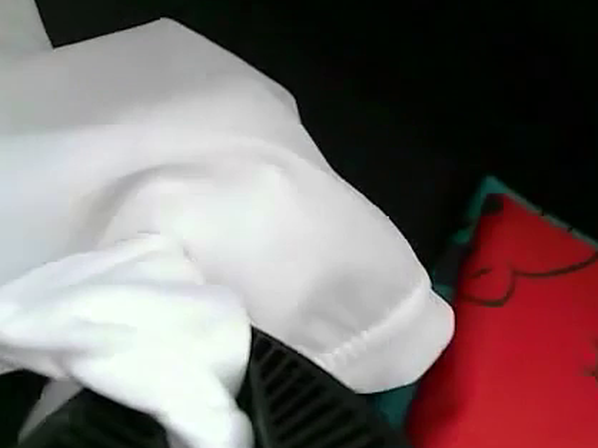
1. what's the real distance the spot at pixel 459,351 to the spot at pixel 344,110
No need to be exact. Use a full sentence.
From the spot at pixel 459,351 to the spot at pixel 344,110 it is 117 millimeters.
2. I want to know how far the spot at pixel 572,328 is from the spot at pixel 371,294. No need to be exact. Use a full sentence.
A string stretched from the spot at pixel 572,328 to the spot at pixel 371,294 would measure 140 millimeters.
3. How far into the scene is the spot at pixel 444,232, counting from the camera? No need to be exact. Use a full sentence.
The z-distance from the camera to the spot at pixel 444,232 is 306 millimeters.
4. Which of these is closer to the viewer: the spot at pixel 371,294 or the spot at pixel 572,328? Use a full sentence.
In this photo, of the spot at pixel 371,294 and the spot at pixel 572,328, the one closer to the camera is the spot at pixel 371,294.
